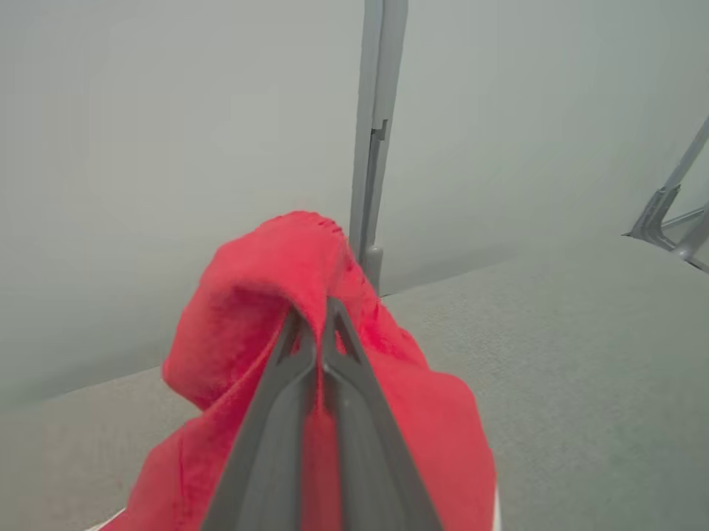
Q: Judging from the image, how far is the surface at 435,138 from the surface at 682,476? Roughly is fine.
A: 56 centimetres
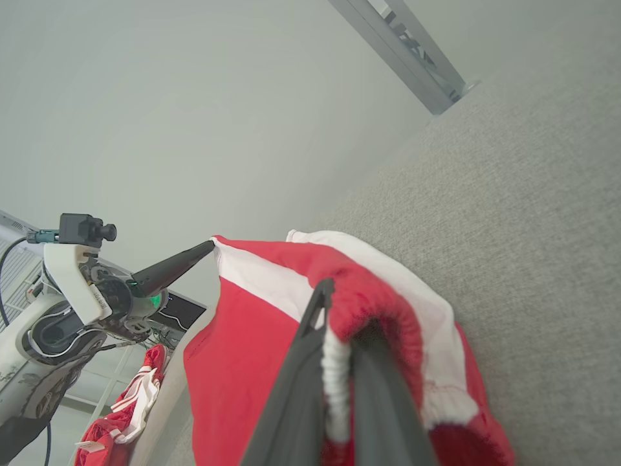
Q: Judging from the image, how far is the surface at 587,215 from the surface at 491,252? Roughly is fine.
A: 4 centimetres
